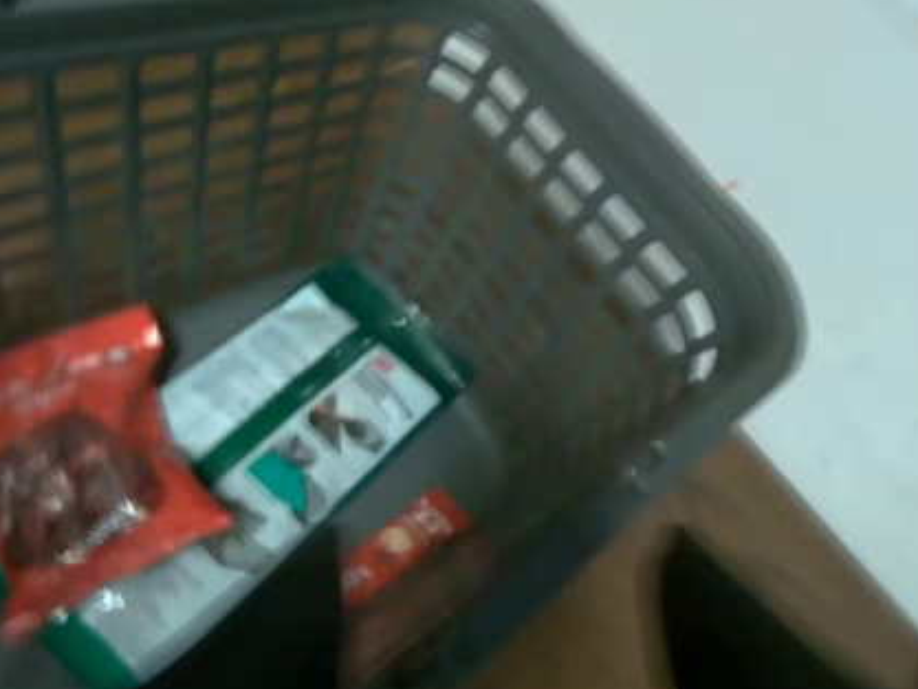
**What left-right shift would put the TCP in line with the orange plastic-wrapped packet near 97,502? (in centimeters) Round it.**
20 to the left

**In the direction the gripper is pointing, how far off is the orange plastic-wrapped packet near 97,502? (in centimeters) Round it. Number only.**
21

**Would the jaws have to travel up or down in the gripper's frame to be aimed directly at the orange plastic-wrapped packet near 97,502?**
down

